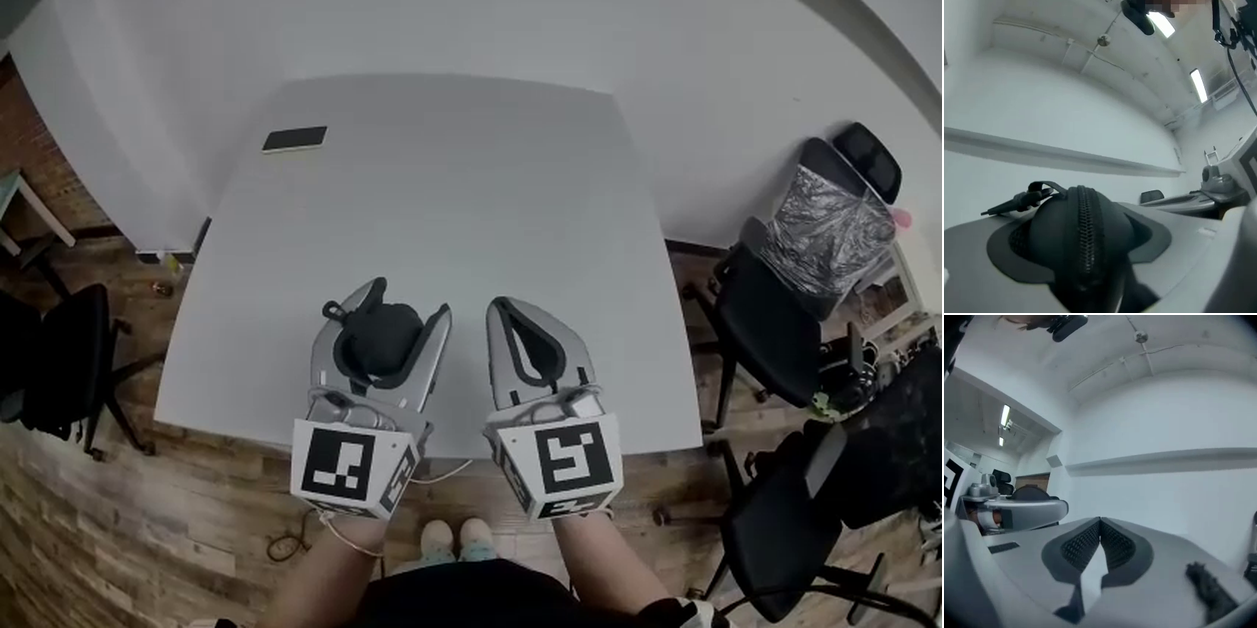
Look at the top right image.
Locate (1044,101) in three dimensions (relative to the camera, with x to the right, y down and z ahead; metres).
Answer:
(-0.556, -0.571, 0.934)

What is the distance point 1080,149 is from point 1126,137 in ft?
2.630

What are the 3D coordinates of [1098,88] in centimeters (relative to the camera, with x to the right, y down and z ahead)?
(-0.5, -117.9, 167.6)

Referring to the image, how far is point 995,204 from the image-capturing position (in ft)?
1.799

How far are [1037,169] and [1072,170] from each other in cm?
34.1

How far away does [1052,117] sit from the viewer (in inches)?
36.83

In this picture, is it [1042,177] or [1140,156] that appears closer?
[1042,177]

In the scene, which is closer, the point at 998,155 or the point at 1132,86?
the point at 998,155

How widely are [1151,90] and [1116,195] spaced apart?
2.164m

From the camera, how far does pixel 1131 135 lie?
1642 millimetres

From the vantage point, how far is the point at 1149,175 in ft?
5.744

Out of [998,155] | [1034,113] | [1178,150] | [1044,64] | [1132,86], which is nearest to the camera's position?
[998,155]

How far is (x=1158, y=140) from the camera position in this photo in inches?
88.15

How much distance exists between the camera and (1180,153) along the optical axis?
3034mm

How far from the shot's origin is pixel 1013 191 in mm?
664

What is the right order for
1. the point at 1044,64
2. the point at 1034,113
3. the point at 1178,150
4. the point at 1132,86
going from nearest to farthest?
1. the point at 1034,113
2. the point at 1044,64
3. the point at 1132,86
4. the point at 1178,150

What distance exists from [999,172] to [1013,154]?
0.649 feet

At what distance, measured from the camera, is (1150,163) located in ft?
5.489

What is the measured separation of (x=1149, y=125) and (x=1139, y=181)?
50.83 inches

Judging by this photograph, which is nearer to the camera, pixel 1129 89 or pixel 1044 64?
pixel 1044 64

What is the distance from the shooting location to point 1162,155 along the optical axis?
2.083 meters

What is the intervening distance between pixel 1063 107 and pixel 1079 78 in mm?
860

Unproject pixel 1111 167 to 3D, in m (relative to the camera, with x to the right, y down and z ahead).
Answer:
(0.142, 0.132, 1.343)
